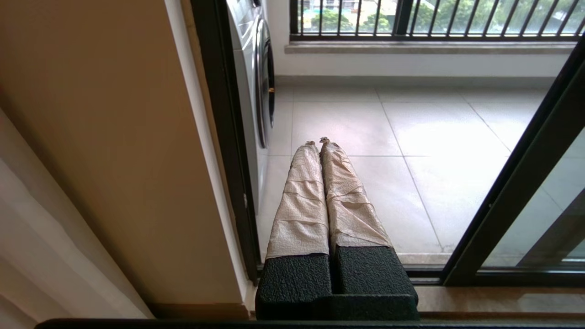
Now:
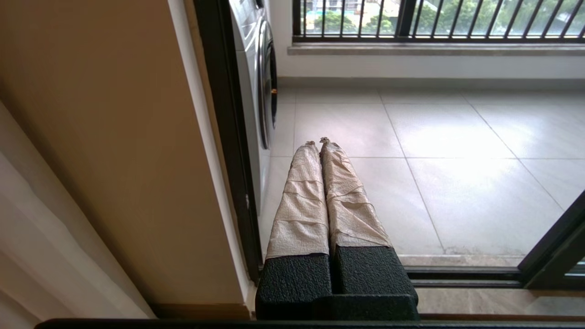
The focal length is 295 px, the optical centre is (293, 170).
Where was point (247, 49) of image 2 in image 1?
[244, 48]
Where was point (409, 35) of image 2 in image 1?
[407, 34]
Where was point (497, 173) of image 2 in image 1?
[494, 172]
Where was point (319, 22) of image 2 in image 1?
[316, 20]
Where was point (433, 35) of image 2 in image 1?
[430, 34]
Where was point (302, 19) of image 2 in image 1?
[299, 17]
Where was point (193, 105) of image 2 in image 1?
[190, 105]
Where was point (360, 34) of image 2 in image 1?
[357, 33]
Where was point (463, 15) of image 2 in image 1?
[460, 14]
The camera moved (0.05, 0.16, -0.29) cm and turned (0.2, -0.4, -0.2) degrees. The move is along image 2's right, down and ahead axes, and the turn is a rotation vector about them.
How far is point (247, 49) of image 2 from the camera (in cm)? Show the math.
Same point in image 1: (244, 48)
Lens distortion: small
With the camera's turn undone = (244, 48) rotated by (-0.2, 0.4, 0.2) degrees = (247, 49)
Shift in x = 247 - 247 = 0 px, too small to triangulate
Depth ~ 82.7 cm
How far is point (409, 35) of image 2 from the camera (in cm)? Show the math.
Same point in image 1: (407, 34)
Lens distortion: small
With the camera's turn undone = (407, 34) rotated by (-0.2, 0.4, 0.2) degrees = (410, 35)
Shift in x = 410 - 409 = 1 px, too small to triangulate
Depth ~ 208.7 cm
